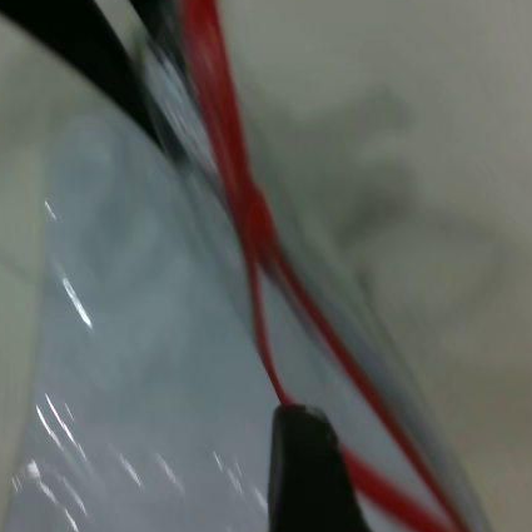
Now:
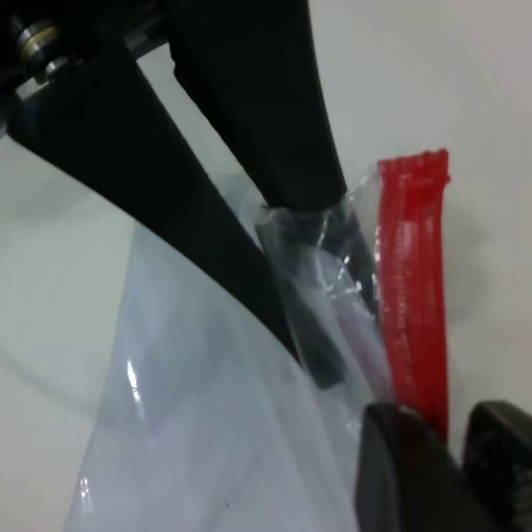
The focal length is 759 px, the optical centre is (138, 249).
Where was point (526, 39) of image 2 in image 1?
[530, 8]
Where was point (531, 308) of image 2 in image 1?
[528, 269]
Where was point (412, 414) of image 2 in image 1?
on the gripper
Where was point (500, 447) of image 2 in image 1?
on the gripper
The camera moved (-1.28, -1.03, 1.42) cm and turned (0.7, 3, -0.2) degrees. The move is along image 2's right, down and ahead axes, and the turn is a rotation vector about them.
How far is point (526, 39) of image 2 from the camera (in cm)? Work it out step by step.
In image 1: (530, 8)
Lens distortion: small
With the camera's turn undone = (530, 8) rotated by (-0.7, -3, 0.2) degrees = (480, 25)
Disparity in x = 480 - 526 = -46 px
Pixels from centre = 480 - 138 = 342 px
Depth = (focal length · move right - pixels from centre · move ahead) / disparity = (759 · (-1.28) - 342 · 1.42) / (-46) = (-971.52 - 485.64) / (-46) = -1457.16 / (-46) = 31.7 cm
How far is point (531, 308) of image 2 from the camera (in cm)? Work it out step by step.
In image 1: (528, 269)
Lens distortion: small
With the camera's turn undone = (528, 269) rotated by (-0.7, -3, 0.2) degrees = (479, 279)
Disparity in x = 479 - 531 = -52 px
Pixels from centre = 479 - 138 = 341 px
Depth = (focal length · move right - pixels from centre · move ahead) / disparity = (759 · (-1.28) - 341 · 1.42) / (-52) = (-971.52 - 484.22) / (-52) = -1455.74 / (-52) = 28.0 cm
